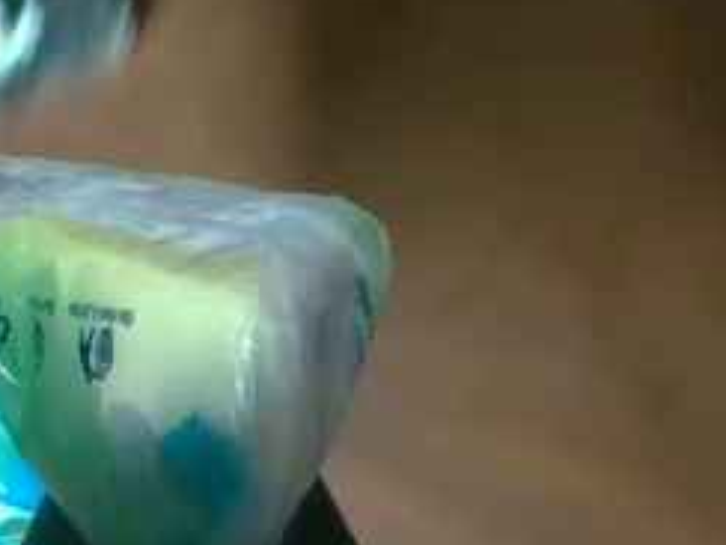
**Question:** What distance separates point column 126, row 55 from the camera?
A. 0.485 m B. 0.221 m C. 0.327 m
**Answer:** B.

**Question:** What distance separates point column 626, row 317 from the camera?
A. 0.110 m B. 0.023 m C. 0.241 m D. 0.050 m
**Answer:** C.

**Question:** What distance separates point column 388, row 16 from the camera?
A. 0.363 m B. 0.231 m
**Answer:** B.

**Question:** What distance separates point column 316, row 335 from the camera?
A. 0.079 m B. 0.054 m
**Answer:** A.

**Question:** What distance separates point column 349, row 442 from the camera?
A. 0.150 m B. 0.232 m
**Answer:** B.

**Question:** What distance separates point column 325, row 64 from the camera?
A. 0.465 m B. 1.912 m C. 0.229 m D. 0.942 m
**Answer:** C.

